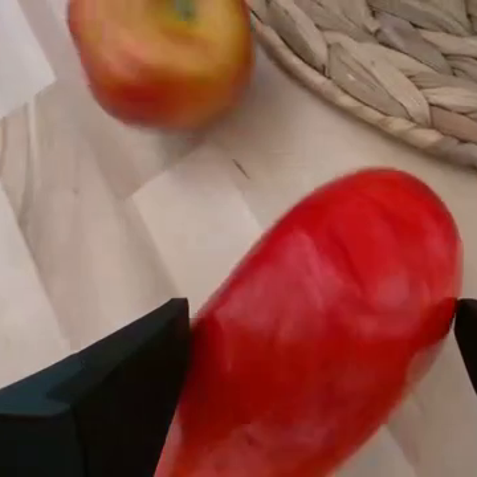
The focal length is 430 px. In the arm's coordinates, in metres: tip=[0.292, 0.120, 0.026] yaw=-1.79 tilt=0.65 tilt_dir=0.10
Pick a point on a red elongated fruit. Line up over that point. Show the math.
Red elongated fruit: pixel (319, 333)
Where the gripper would land: (331, 316)
Offset right in the image ≈ 0.000 m
Offset up in the image ≈ -0.005 m
Image right, in the arm's axes = (cos(yaw), sin(yaw)) = (cos(-1.79), sin(-1.79)) = (-0.217, -0.976)
Image up, in the arm's axes = (-sin(yaw), cos(yaw)) = (0.976, -0.217)
Move = offset right × image right + offset up × image up = 0.000 × (-0.217, -0.976) + (-0.005) × (0.976, -0.217) = (-0.005, 0.001) m
Target = tip + move = (0.292, 0.120) + (-0.005, 0.001) = (0.287, 0.121) m
Distance to move = √((-0.005)² + 0.001²) = 0.005 m
Lined up before moving (within 0.02 m)? 0.005 < 0.02, so yes
